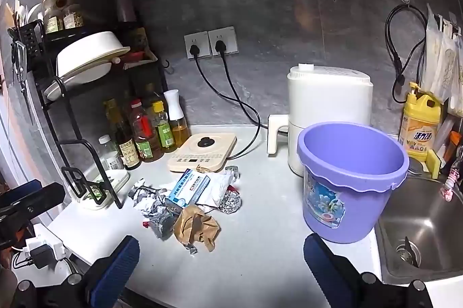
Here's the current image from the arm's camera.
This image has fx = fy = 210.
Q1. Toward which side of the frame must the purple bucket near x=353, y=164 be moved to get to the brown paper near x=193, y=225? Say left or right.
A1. Left

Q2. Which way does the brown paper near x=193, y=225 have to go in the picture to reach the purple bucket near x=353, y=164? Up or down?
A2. Up

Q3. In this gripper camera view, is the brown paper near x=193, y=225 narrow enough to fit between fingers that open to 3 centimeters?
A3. No

